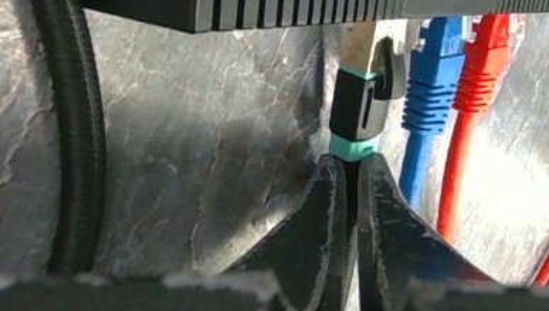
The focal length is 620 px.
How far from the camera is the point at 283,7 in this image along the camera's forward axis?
0.295 feet

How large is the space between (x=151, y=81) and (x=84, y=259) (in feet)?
0.101

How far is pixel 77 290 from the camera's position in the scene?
3.6 centimetres

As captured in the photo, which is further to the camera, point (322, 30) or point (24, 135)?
point (322, 30)

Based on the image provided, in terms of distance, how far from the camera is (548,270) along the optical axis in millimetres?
334

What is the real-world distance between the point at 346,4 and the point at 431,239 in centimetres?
4.1

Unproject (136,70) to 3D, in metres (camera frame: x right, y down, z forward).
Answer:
(-0.023, -0.015, 0.106)

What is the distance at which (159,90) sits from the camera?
0.363 feet

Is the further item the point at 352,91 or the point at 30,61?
the point at 352,91

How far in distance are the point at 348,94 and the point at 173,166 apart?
0.129 ft

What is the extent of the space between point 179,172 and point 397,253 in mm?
51

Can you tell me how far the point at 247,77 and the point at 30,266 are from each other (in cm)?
5.0

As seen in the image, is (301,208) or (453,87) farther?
(453,87)

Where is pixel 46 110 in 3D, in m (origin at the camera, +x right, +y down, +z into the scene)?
(-0.034, -0.007, 0.097)

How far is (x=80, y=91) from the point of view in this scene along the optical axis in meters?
0.097

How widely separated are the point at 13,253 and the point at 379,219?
2.21 inches

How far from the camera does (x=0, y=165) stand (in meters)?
0.095

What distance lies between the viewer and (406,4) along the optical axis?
11.5 cm

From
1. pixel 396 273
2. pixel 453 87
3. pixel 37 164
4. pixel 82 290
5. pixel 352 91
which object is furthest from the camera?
pixel 453 87

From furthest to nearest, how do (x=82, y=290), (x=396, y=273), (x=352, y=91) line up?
(x=352, y=91), (x=396, y=273), (x=82, y=290)

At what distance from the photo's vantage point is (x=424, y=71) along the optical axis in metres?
0.149

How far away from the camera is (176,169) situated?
11.9 centimetres

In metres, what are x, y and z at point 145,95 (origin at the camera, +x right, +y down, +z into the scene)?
(-0.022, -0.011, 0.109)
